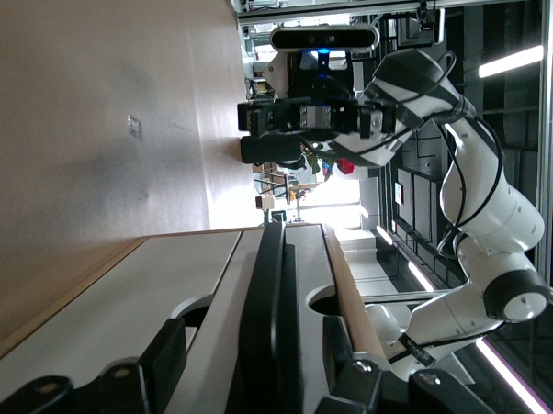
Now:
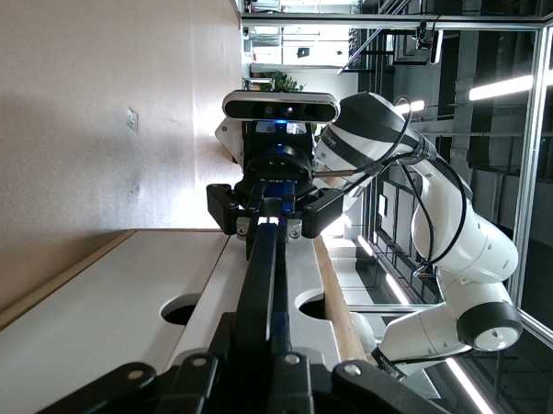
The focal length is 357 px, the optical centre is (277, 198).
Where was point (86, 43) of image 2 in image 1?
[81, 56]
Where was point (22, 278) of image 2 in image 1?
[36, 292]
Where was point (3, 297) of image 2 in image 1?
[18, 313]
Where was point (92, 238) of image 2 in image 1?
[104, 248]
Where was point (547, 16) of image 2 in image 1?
out of view
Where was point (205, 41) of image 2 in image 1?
[203, 44]
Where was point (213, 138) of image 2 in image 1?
[220, 140]
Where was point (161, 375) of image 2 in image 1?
on the gripper
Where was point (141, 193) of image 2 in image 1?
[151, 200]
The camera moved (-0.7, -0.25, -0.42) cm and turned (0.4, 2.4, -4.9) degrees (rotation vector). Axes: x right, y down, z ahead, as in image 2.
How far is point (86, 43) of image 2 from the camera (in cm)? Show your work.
Same point in image 1: (81, 56)
Lens distortion: small
Without the rotation = (81, 56) rotated by (-0.4, -2.4, 4.9) degrees = (75, 38)
Disparity in x = 75 - 86 = -11 px
Pixels from centre = 75 - 277 = -202 px
Depth = (focal length * move right - pixels from centre * move ahead) / disparity = (357 * (-0.7) - (-202) * (-0.42)) / (-11) = (-249.9 - 84.84) / (-11) = -334.74 / (-11) = 30.4 cm
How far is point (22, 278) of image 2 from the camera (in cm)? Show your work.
Same point in image 1: (36, 292)
Lens distortion: small
Without the rotation = (36, 292) rotated by (-0.4, -2.4, 4.9) degrees = (6, 275)
Disparity in x = 6 - 22 = -16 px
Pixels from centre = 6 - 277 = -271 px
Depth = (focal length * move right - pixels from centre * move ahead) / disparity = (357 * (-0.7) - (-271) * (-0.42)) / (-16) = (-249.9 - 113.82) / (-16) = -363.72 / (-16) = 22.7 cm
